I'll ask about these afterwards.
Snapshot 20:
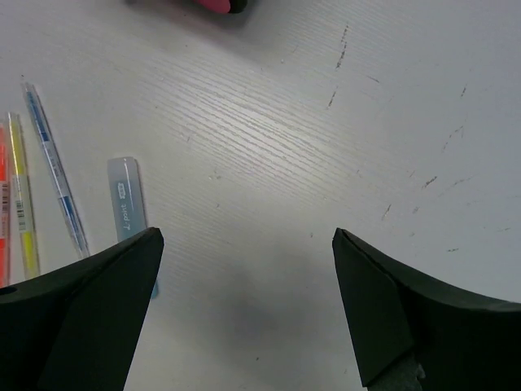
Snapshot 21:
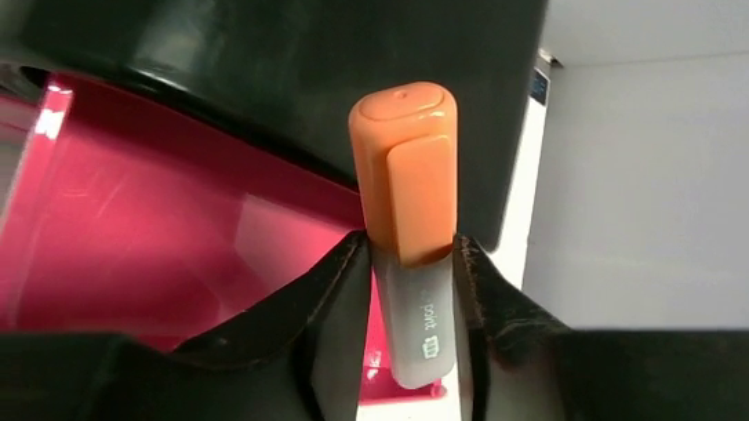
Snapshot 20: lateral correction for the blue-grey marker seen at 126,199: Left.
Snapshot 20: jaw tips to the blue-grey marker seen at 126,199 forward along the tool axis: 8.4 cm.
